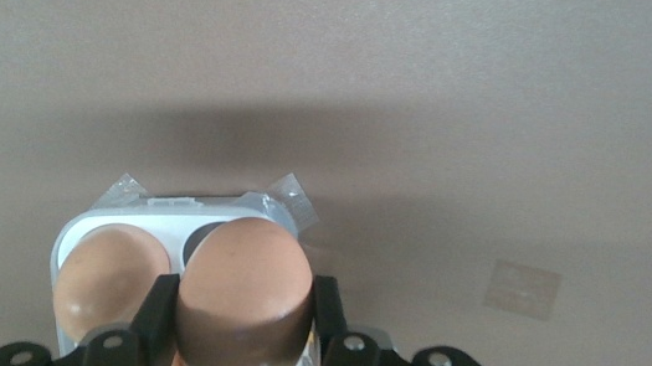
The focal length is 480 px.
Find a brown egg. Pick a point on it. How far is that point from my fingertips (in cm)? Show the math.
Where the fingertips would meet: pixel (249, 304), depth ≈ 16.4 cm
Brown egg: pixel (244, 308), depth ≈ 13.1 cm
Forward = object depth - fingertip depth = 13.1 - 16.4 = -3.3 cm
Right of the fingertips ≈ 0.1 cm
Down from the fingertips ≈ -1.1 cm
Distance = √(forward² + right² + down²) = √((-3.3)² + 0.1² + (-1.1)²) = 3.5 cm
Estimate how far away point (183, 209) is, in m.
0.19
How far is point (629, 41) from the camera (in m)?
0.20
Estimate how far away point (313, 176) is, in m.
0.22
